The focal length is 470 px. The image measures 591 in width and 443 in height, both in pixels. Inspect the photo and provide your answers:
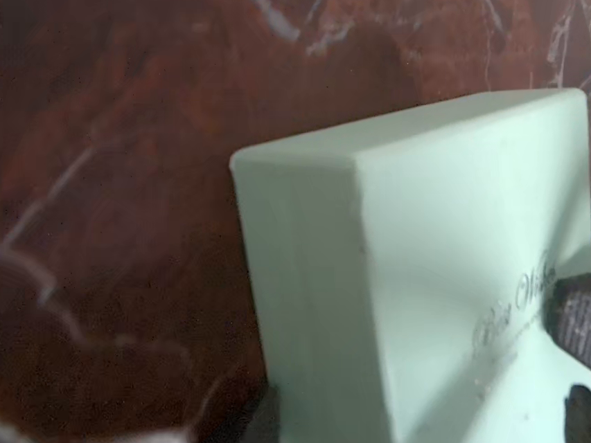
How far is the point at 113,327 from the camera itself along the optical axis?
3.51 inches

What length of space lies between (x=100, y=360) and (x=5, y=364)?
1.2 centimetres

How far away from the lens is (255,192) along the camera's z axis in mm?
91

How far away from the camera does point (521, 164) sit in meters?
0.10

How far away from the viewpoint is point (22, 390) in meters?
0.08

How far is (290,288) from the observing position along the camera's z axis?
0.296ft

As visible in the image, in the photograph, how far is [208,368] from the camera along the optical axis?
10.0 centimetres

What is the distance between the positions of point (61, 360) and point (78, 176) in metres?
0.03

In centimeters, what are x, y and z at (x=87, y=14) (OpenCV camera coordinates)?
(-3.1, -3.0, 7.9)

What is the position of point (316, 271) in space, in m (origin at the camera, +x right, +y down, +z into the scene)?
(0.004, 0.008, 0.082)

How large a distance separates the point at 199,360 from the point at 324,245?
3.5 cm

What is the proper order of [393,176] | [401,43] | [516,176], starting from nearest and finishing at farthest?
[393,176] < [516,176] < [401,43]

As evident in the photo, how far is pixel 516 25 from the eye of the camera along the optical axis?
0.15 meters

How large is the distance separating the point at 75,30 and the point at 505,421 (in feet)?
0.35

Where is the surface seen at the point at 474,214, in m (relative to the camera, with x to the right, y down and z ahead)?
(0.035, -0.001, 0.086)

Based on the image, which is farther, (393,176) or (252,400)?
(252,400)

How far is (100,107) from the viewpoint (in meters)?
0.08

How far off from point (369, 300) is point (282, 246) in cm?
2.1

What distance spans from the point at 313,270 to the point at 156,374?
0.03 m

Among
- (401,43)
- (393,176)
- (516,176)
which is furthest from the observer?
(401,43)

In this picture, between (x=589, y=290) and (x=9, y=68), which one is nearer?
(x=9, y=68)

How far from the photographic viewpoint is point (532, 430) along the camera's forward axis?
0.359 feet
